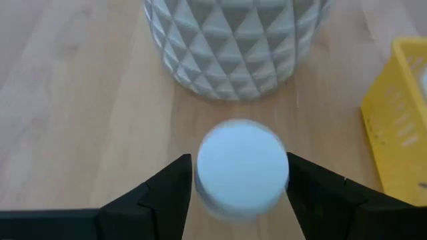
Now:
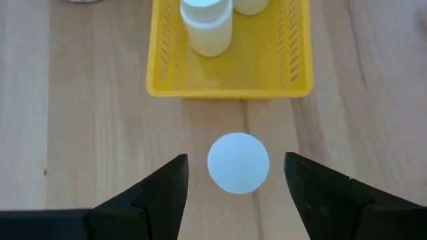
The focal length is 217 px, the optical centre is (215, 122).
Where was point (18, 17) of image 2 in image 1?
[131, 105]
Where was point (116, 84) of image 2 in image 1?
[269, 230]
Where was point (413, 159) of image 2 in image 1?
out of view
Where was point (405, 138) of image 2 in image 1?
out of view
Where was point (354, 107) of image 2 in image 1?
out of view
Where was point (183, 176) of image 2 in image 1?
on the gripper
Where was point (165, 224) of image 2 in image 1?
on the gripper
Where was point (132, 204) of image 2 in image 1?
on the gripper
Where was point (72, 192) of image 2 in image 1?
out of view
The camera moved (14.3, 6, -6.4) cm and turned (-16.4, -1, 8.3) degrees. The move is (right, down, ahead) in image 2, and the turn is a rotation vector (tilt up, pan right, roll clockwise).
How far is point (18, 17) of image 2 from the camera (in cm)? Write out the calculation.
Match in image 1: (131, 105)
Lens distortion: small
Corrected for the turn = (131, 105) rotated by (16.4, 1, -8.3) degrees = (124, 53)
Shift in x = 124 - 18 = 106 px
Pixels from centre = 124 - 215 = -91 px
Depth = (focal length × move right - pixels from centre × move ahead) / shift = (217 × 14.3 - (-91) × (-6.4)) / 106 = (3103.1 - 582.4) / 106 = 2520.7 / 106 = 23.8 cm
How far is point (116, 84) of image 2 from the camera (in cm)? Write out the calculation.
Match in image 1: (269, 230)
Lens distortion: small
Corrected for the turn = (269, 230) rotated by (16.4, 1, -8.3) degrees = (278, 153)
Shift in x = 278 - 116 = 162 px
Pixels from centre = 278 - 215 = 63 px
Depth = (focal length × move right - pixels from centre × move ahead) / shift = (217 × 14.3 - 63 × (-6.4)) / 162 = (3103.1 - (-403.2)) / 162 = 3506.3 / 162 = 21.6 cm
